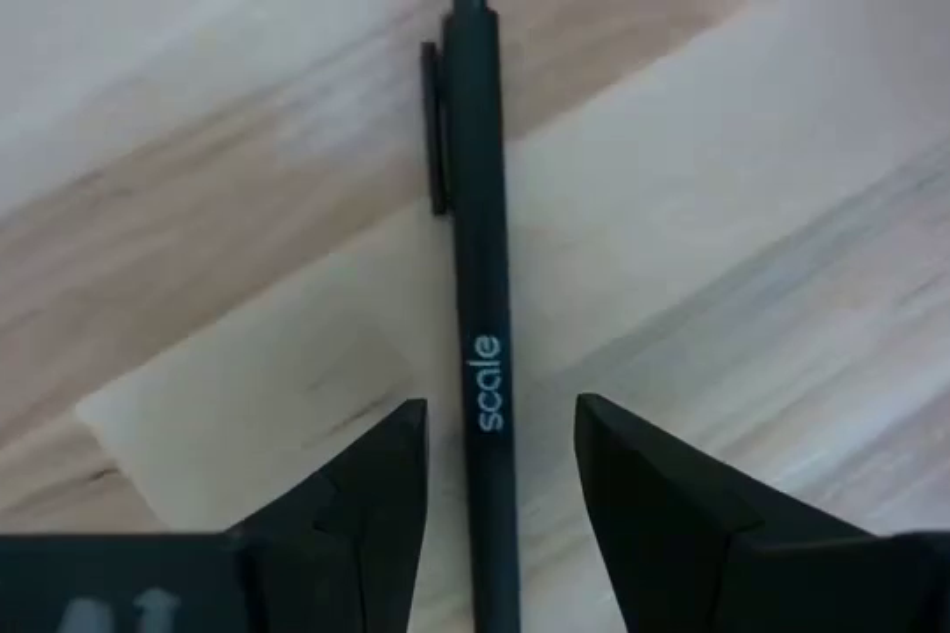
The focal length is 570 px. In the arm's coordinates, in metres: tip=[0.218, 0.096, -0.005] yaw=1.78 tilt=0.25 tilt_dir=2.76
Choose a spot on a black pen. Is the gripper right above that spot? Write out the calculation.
Black pen: at (460, 69)
Spot straight below the gripper: (499, 421)
Gap right in the picture: about -0.008 m
Gap up in the picture: about 0.064 m
Picture right, in the arm's axes = (cos(yaw), sin(yaw)) = (cos(1.78), sin(1.78)) = (-0.208, 0.978)
Picture up, in the arm's axes = (-sin(yaw), cos(yaw)) = (-0.978, -0.208)
Move = gap right * picture right + gap up * picture up = -0.008 * (-0.208, 0.978) + 0.064 * (-0.978, -0.208) = (-0.061, -0.021) m
Target = tip + move = (0.218, 0.096) + (-0.061, -0.021) = (0.157, 0.075) m
Distance to move = sqrt((-0.061)^2 + (-0.021)^2) = 0.065 m
Lined up (within 0.02 m)? 0.065 >= 0.02, so no
